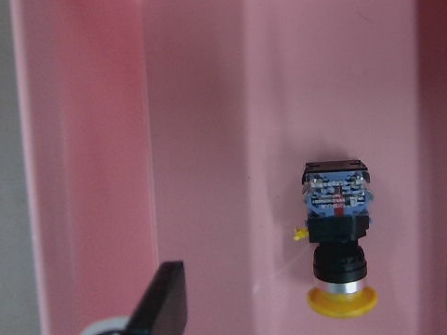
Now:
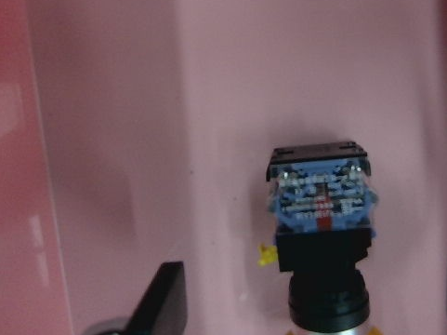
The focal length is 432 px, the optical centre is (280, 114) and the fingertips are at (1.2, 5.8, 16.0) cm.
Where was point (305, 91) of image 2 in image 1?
[327, 124]
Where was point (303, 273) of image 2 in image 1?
[324, 244]
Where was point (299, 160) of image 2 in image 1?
[324, 171]
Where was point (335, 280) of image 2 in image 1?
[345, 249]
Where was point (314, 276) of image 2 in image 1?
[331, 246]
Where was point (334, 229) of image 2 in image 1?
[345, 216]
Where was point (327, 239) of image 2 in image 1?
[340, 222]
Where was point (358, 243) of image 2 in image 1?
[360, 226]
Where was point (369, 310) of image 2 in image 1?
[366, 271]
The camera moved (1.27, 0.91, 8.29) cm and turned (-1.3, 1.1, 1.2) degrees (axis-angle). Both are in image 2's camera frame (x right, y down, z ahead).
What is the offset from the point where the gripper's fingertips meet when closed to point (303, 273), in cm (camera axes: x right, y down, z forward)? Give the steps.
In image 1: (324, 244)
Lens distortion: small
With the camera's turn undone = (324, 244) rotated by (1.3, -1.1, -1.2) degrees = (318, 232)
Disparity in y = 232 - 273 = -41 px
Pixels from centre = 232 - 114 = 118 px
Depth = (focal length * move down - pixels from centre * move ahead) / disparity = (432 * 0.91 - 118 * 8.29) / (-41) = (393.12 - 978.22) / (-41) = -585.1 / (-41) = 14.3 cm
Right of the camera = (x - centre x) * depth / focal length = (303 - 280) * 14.3 / 432 = 0.8 cm
Down from the camera = (y - centre y) * depth / focal length = (273 - 114) * 14.3 / 432 = 5.3 cm
From the fingertips = (right, down, depth) - fingertips = (0.8, 5.3, 14.3) - (1.2, 5.8, 16.0) = (-0.4, -0.5, -1.7) cm
Between the fingers? yes
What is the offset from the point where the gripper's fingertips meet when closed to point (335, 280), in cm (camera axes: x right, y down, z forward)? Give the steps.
In image 1: (345, 249)
Lens distortion: small
With the camera's turn undone = (345, 249) rotated by (1.3, -1.1, -1.2) degrees = (339, 237)
Disparity in y = 237 - 280 = -43 px
Pixels from centre = 237 - 114 = 123 px
Depth = (focal length * move down - pixels from centre * move ahead) / disparity = (432 * 0.91 - 123 * 8.29) / (-43) = (393.12 - 1019.67) / (-43) = -626.55 / (-43) = 14.6 cm
Right of the camera = (x - centre x) * depth / focal length = (335 - 280) * 14.6 / 432 = 1.9 cm
Down from the camera = (y - centre y) * depth / focal length = (280 - 114) * 14.6 / 432 = 5.6 cm
From the fingertips = (right, down, depth) - fingertips = (1.9, 5.6, 14.6) - (1.2, 5.8, 16.0) = (0.7, -0.2, -1.4) cm
Between the fingers? yes
